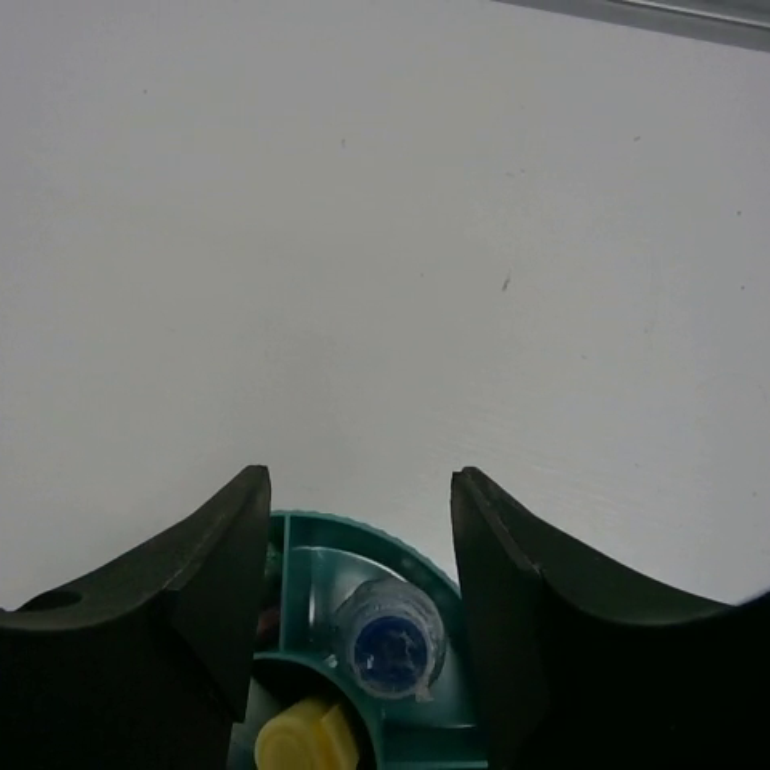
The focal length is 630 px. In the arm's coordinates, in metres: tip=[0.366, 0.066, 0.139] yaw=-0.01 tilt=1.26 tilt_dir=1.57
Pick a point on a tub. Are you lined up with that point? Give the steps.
Tub: at (345, 530)
Going straight down, the gripper lands at: (369, 529)
Error right in the image ≈ -0.007 m
Error up in the image ≈ 0.000 m
Image right, in the arm's axes = (cos(yaw), sin(yaw)) = (cos(-0.01), sin(-0.01)) = (1.000, -0.010)
Image up, in the arm's axes = (-sin(yaw), cos(yaw)) = (0.010, 1.000)
Move = error right × image right + error up × image up = -0.007 × (1.000, -0.010) + 0.000 × (0.010, 1.000) = (-0.007, 0.000) m
Target = tip + move = (0.366, 0.066) + (-0.007, 0.000) = (0.359, 0.066) m
Distance to move = √((-0.007)² + 0.000²) = 0.007 m
Lined up (within 0.02 m)? 0.007 < 0.02, so yes
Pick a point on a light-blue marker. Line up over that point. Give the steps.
Light-blue marker: at (390, 639)
Going straight down, the gripper lands at: (369, 529)
Error right in the image ≈ 0.006 m
Error up in the image ≈ -0.034 m
Image right, in the arm's axes = (cos(yaw), sin(yaw)) = (cos(-0.01), sin(-0.01)) = (1.000, -0.010)
Image up, in the arm's axes = (-sin(yaw), cos(yaw)) = (0.010, 1.000)
Move = error right × image right + error up × image up = 0.006 × (1.000, -0.010) + (-0.034) × (0.010, 1.000) = (0.006, -0.034) m
Target = tip + move = (0.366, 0.066) + (0.006, -0.034) = (0.372, 0.032) m
Distance to move = √(0.006² + (-0.034)²) = 0.035 m
Lined up already (within 0.02 m)? 0.035 ≥ 0.02, so no
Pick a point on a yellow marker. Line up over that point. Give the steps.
Yellow marker: at (297, 741)
Going straight down, the gripper lands at: (369, 529)
Error right in the image ≈ -0.014 m
Error up in the image ≈ -0.055 m
Image right, in the arm's axes = (cos(yaw), sin(yaw)) = (cos(-0.01), sin(-0.01)) = (1.000, -0.010)
Image up, in the arm's axes = (-sin(yaw), cos(yaw)) = (0.010, 1.000)
Move = error right × image right + error up × image up = -0.014 × (1.000, -0.010) + (-0.055) × (0.010, 1.000) = (-0.015, -0.055) m
Target = tip + move = (0.366, 0.066) + (-0.015, -0.055) = (0.351, 0.011) m
Distance to move = √((-0.015)² + (-0.055)²) = 0.057 m
Lined up already (within 0.02 m)? 0.057 ≥ 0.02, so no
